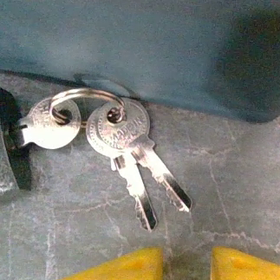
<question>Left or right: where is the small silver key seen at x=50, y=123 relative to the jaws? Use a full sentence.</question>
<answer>Measured against the claw, the small silver key seen at x=50, y=123 lies left.</answer>
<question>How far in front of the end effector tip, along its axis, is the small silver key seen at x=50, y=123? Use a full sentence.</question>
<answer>The along-axis distance from the fingertips to the small silver key seen at x=50, y=123 works out to 2.1 centimeters.</answer>
